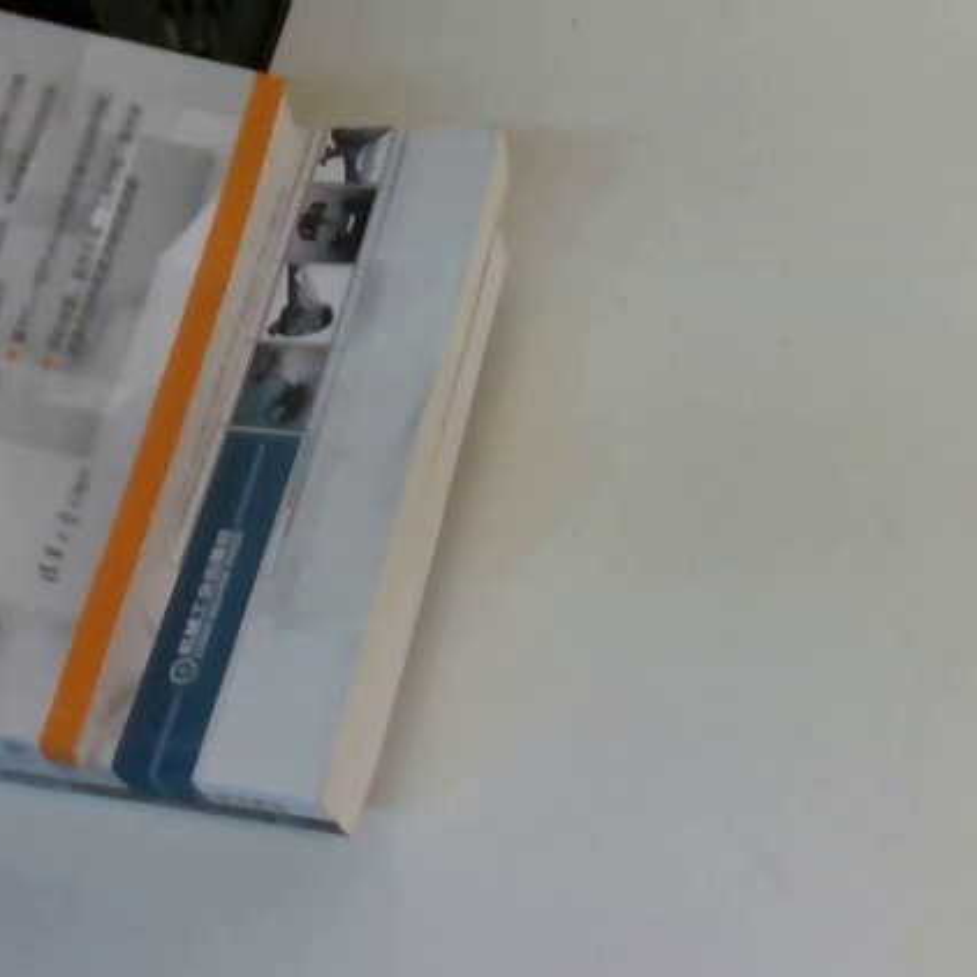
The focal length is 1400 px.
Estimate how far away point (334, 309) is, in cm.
37.2
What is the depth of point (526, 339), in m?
0.41
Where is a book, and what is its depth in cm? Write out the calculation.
Position in the image: (153, 334)
Edges: (55, 786), (172, 57)
Size in pixels = √((172 − 55)² + (786 − 57)²) = 738 px
Real size ≈ 18.7 cm
Depth = focal length × real size ÷ size in pixels = 1400 × 18.7 ÷ 738 = 35.5 cm
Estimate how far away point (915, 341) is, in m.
0.39
